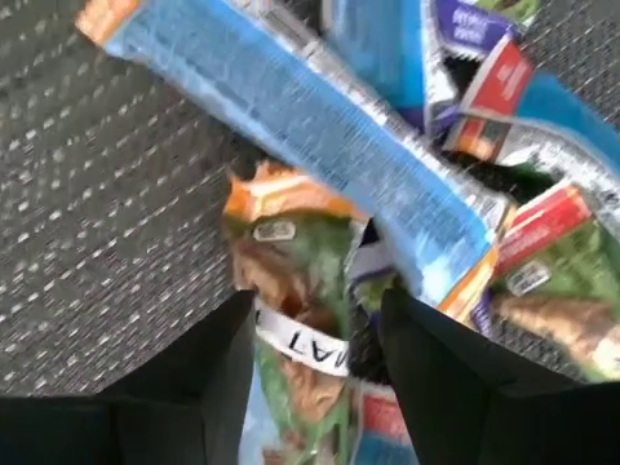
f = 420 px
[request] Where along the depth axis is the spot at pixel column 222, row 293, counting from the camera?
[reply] roughly 12.3 cm
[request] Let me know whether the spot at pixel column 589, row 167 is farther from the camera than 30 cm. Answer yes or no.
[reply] no
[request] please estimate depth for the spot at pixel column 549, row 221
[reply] roughly 12.5 cm
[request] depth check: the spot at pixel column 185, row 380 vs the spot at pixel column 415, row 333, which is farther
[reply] the spot at pixel column 415, row 333
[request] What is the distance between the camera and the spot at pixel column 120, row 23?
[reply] roughly 10.2 cm
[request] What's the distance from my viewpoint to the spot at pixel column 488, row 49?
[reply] roughly 12.8 cm
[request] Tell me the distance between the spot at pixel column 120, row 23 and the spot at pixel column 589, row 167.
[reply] roughly 13.3 cm
